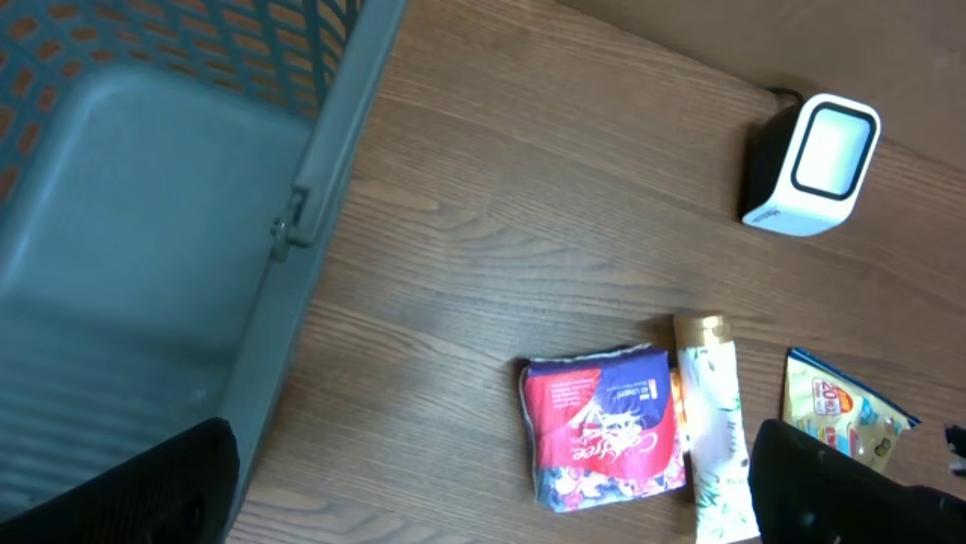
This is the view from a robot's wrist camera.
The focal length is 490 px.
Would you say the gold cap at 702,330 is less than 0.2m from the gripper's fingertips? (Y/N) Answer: N
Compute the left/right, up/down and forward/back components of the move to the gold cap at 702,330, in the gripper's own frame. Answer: 0.195m to the right, 0.167m down, 0.303m forward
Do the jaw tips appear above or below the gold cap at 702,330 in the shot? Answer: below
